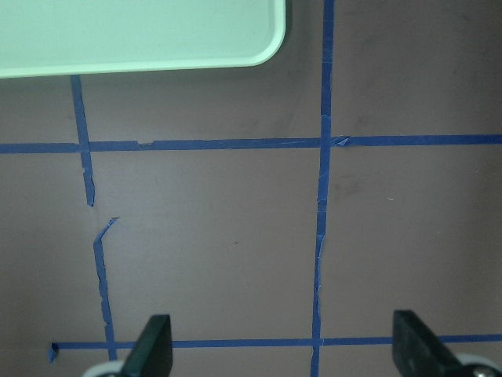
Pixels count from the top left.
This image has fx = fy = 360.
To point right at the mint-green tray seen at (49, 37), the image-frame shift for the gripper is up.
The lateral shift required before the jaws line up with the mint-green tray seen at (49, 37) is 20.4 centimetres left.
The approach-axis offset between the TCP and the mint-green tray seen at (49, 37) is 19.6 centimetres.
